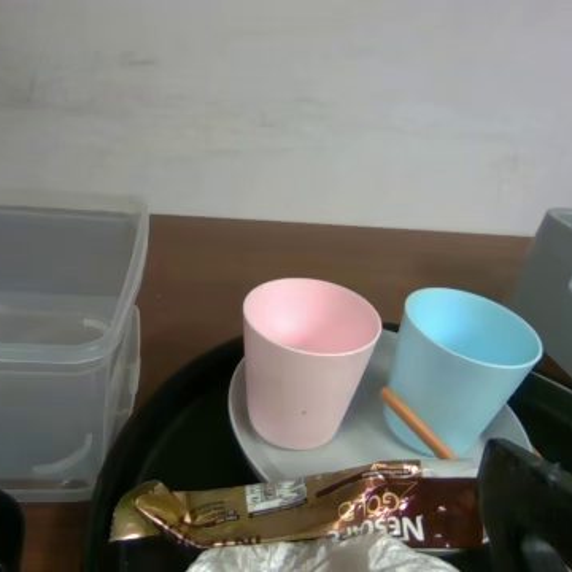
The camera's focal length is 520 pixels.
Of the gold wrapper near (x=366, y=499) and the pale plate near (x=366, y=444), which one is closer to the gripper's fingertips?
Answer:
the gold wrapper
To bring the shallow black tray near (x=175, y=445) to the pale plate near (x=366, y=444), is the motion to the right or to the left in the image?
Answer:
right
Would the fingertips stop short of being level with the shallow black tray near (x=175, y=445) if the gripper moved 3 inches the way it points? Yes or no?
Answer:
yes
